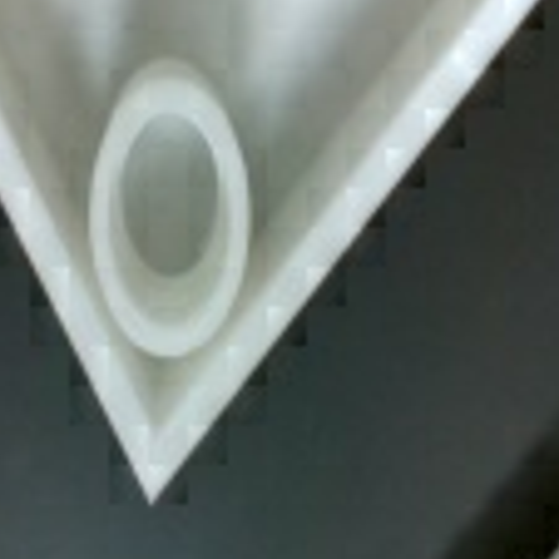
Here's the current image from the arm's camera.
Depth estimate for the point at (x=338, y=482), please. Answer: ~198 millimeters
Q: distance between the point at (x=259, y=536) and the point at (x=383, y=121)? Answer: ~73 millimeters
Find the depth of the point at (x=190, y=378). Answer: ~153 millimeters
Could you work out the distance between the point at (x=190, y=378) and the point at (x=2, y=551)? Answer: ~69 millimeters
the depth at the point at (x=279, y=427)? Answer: ~192 millimeters
